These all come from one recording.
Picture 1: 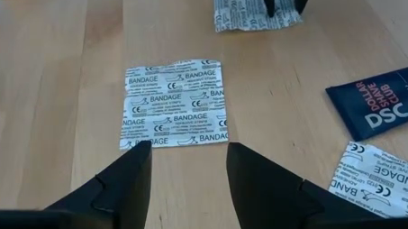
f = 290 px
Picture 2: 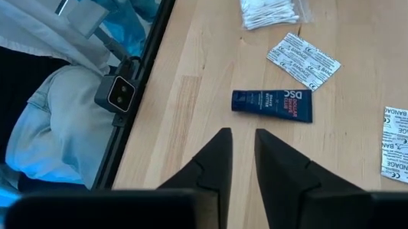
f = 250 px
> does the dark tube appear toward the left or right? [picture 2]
right
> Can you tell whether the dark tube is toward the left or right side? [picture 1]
right
